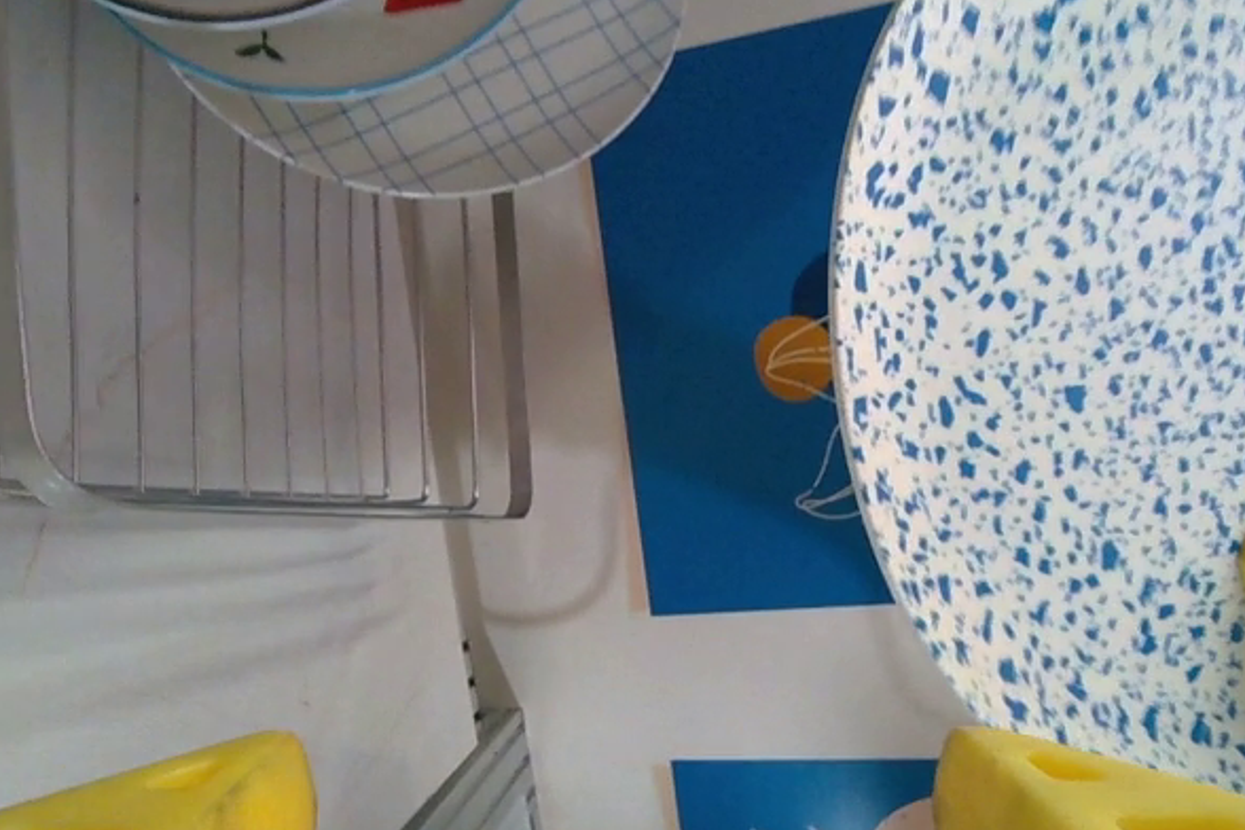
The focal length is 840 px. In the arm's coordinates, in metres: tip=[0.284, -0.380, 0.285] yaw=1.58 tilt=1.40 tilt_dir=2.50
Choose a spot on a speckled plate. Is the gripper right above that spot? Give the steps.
Speckled plate: pixel (1074, 358)
Where the gripper would land: left of the image
Gap right in the image ≈ 0.119 m
Gap up in the image ≈ 0.112 m
Image right, in the arm's axes = (cos(yaw), sin(yaw)) = (cos(1.58), sin(1.58)) = (-0.009, 1.000)
Image up, in the arm's axes = (-sin(yaw), cos(yaw)) = (-1.000, -0.009)
Move = gap right × image right + gap up × image up = 0.119 × (-0.009, 1.000) + 0.112 × (-1.000, -0.009) = (-0.113, 0.118) m
Target = tip + move = (0.284, -0.380) + (-0.113, 0.118) = (0.171, -0.262) m
Length of the move = √((-0.113)² + 0.118²) = 0.163 m
Lined up (within 0.02 m)? 0.163 ≥ 0.02, so no
